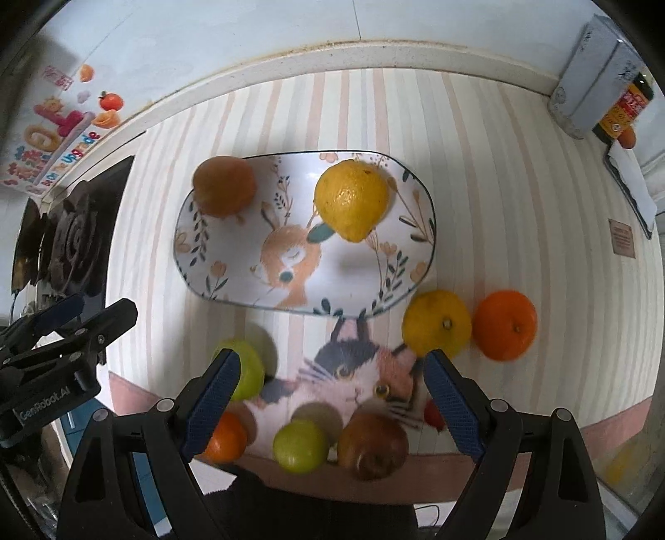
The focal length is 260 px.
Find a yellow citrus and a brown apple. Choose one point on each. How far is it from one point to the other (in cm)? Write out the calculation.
Yellow citrus: at (351, 199), depth: about 18.5 cm
Brown apple: at (371, 445), depth: about 17.3 cm
Offset across the image: about 19.2 cm
Depth offset = 18.5 - 17.3 = 1.2 cm
Straight-line distance = sqrt(offset across the image^2 + depth offset^2) = sqrt(19.2^2 + 1.2^2) = 19.2 cm
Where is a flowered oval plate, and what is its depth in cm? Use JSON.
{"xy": [216, 286], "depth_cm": 25.1}
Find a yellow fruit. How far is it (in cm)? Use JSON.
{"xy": [437, 327], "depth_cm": 17.0}
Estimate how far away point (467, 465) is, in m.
0.20
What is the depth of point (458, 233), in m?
0.23
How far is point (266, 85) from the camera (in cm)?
29.3
